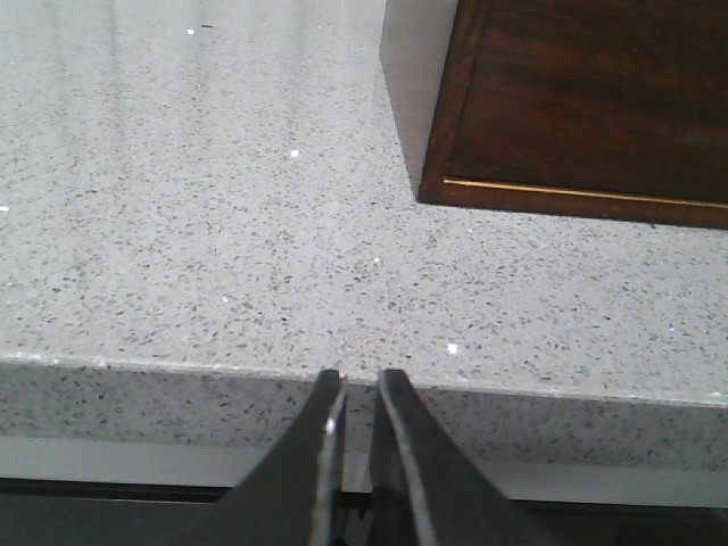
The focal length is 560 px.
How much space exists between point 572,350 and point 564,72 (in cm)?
12.0

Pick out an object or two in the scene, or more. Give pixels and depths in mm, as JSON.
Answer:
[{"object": "cabinet", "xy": [580, 104], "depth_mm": 254}]

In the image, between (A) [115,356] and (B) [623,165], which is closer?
(A) [115,356]

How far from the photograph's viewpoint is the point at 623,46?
239mm

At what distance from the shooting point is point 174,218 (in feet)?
0.824

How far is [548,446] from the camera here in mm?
202

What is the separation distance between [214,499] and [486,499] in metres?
0.156

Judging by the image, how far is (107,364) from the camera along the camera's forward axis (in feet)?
0.598

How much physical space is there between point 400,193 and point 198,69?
20.4cm

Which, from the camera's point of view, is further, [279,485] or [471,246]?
[471,246]

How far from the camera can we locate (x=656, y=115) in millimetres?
257

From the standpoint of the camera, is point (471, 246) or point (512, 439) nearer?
point (512, 439)

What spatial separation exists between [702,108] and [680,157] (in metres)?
0.024

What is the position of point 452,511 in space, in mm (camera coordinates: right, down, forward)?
(11, 31, 68)

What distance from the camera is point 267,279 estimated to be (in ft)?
0.739

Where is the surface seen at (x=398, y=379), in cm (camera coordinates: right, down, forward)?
(0.7, 2.5, 10.8)

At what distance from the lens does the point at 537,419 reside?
19.6 cm

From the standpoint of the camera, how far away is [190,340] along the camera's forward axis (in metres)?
0.195
